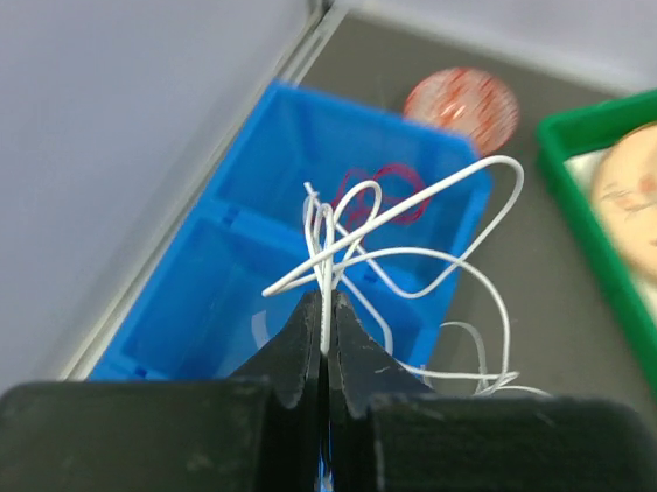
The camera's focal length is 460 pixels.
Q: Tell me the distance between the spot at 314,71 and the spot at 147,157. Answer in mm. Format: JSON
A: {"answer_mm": 249}
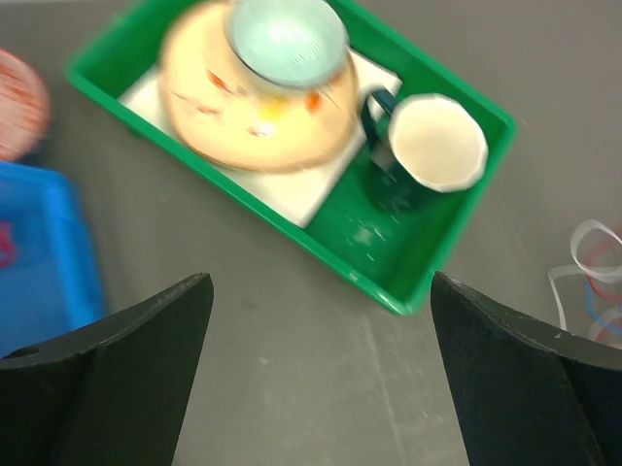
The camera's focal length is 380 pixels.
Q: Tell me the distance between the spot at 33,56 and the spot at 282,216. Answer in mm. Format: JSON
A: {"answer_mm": 309}
